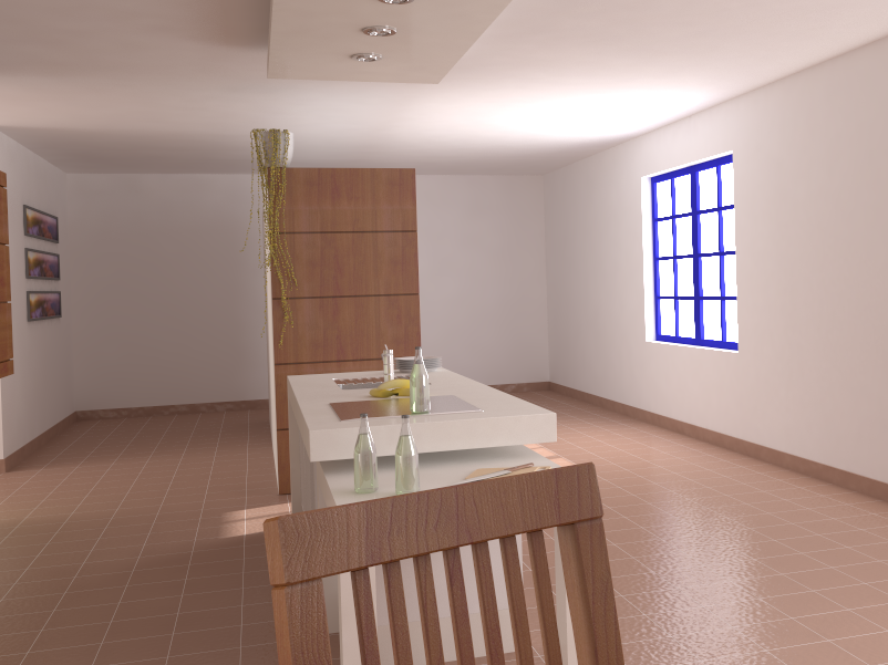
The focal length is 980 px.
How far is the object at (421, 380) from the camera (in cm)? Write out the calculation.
Edges: (417, 346), (420, 413)
Physical size ≈ 23.6 cm
Size in the image = √((420 − 417)² + (413 − 346)²) = 67 px
Distance from the camera = focal length × physical size / size in the image = 980 × 23.6 / 67 = 345.2 cm
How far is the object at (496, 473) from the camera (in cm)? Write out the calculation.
Edges: (466, 476), (544, 466)
Physical size ≈ 24.3 cm
Size in the image = √((544 − 466)² + (476 − 466)²) = 79 px
Distance from the camera = focal length × physical size / size in the image = 980 × 24.3 / 79 = 301.4 cm
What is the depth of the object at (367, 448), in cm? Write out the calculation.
Edges: (364, 413), (366, 493)
Physical size ≈ 23.7 cm
Size in the image = √((366 − 364)² + (493 − 413)²) = 80 px
Distance from the camera = focal length × physical size / size in the image = 980 × 23.7 / 80 = 290.3 cm
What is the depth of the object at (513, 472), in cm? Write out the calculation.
Edges: (464, 479), (550, 465)
Physical size ≈ 27.3 cm
Size in the image = √((550 − 464)² + (479 − 465)²) = 87 px
Distance from the camera = focal length × physical size / size in the image = 980 × 27.3 / 87 = 307.5 cm
